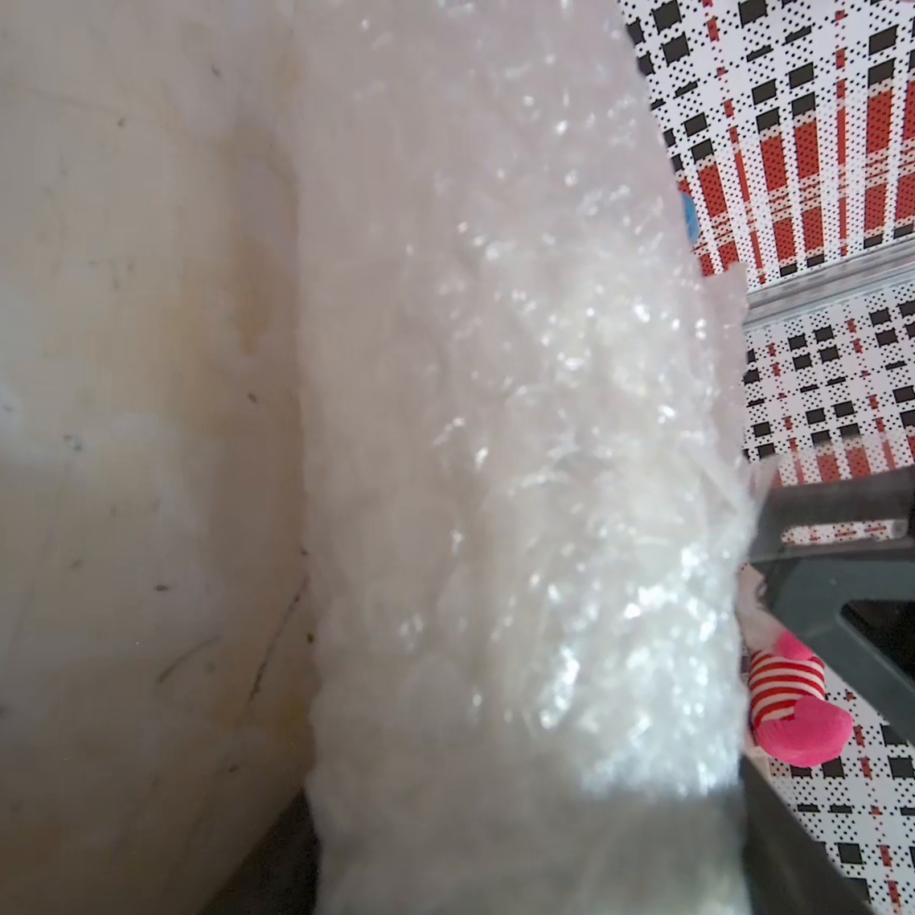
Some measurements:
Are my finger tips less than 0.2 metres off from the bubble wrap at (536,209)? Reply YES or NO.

YES

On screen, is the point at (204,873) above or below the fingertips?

below

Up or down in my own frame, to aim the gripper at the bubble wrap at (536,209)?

up

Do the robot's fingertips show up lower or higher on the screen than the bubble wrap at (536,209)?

lower

